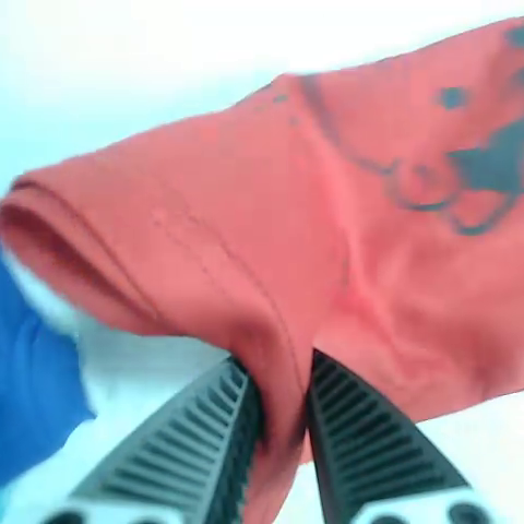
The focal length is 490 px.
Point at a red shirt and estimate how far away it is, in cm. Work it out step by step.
Pixel: (393, 239)
Endpoints: (310, 75), (439, 415)
Span in the image = sqrt((439 - 310)**2 + (415 - 75)**2) = 364 px
Physical span ~ 13.2 cm
Depth = focal length * physical span / span in the image = 490 * 13.2 / 364 = 17.8 cm
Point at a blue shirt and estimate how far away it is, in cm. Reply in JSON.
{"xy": [1, 372], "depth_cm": 18.4}
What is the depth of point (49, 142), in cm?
19.7
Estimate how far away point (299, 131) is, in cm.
15.6
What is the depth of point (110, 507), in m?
0.072
